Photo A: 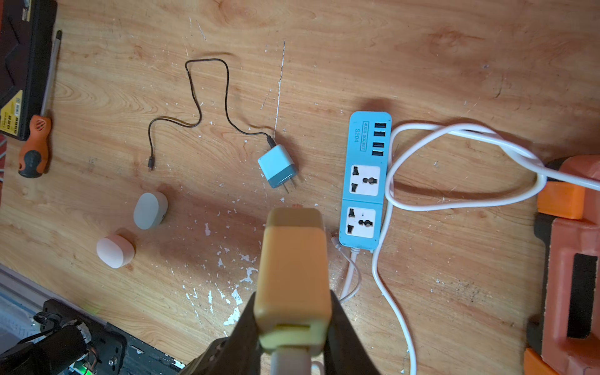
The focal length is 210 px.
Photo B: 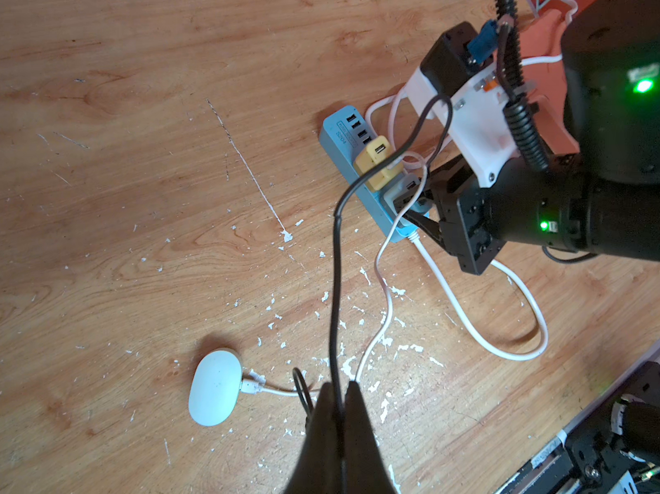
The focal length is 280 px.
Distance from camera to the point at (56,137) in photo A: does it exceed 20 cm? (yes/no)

yes

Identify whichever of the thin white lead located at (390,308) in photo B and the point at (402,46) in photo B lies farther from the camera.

The point at (402,46) in photo B lies farther out.

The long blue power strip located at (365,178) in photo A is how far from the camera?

The long blue power strip located at (365,178) in photo A sits about 26.0 cm away.

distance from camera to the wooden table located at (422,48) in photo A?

Around 26.8 cm.

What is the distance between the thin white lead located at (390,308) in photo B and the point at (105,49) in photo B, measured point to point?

Roughly 42.1 cm in a straight line.

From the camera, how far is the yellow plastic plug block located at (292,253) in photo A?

About 8.0 cm.

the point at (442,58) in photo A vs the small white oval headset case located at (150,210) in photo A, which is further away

The small white oval headset case located at (150,210) in photo A is more distant.

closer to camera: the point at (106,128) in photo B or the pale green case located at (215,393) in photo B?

I'd say the pale green case located at (215,393) in photo B.

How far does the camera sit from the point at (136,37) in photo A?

36.0 cm.

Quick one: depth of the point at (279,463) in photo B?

The point at (279,463) in photo B sits about 27.8 cm away.

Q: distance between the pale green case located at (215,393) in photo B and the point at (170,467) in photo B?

It's about 7.7 cm.

